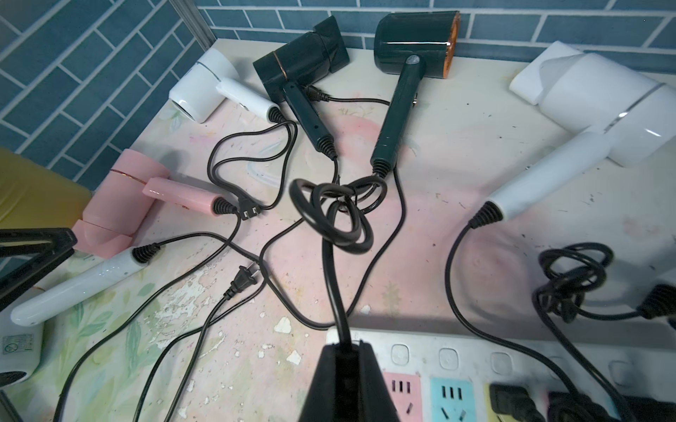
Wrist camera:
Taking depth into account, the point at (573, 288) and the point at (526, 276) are 0.055 m apart.
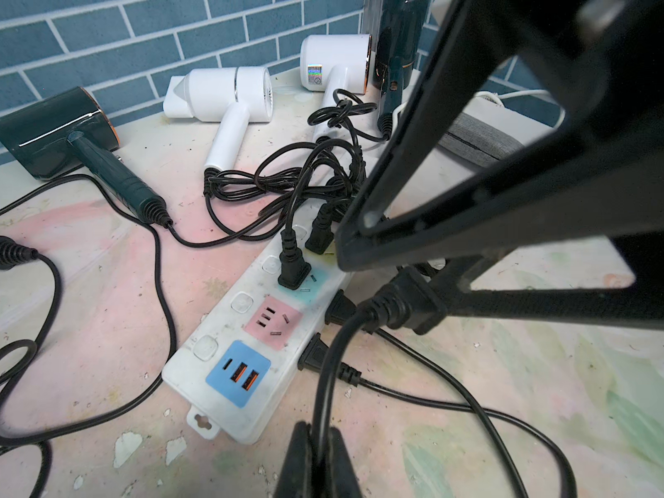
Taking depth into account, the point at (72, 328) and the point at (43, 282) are 0.069 m apart.
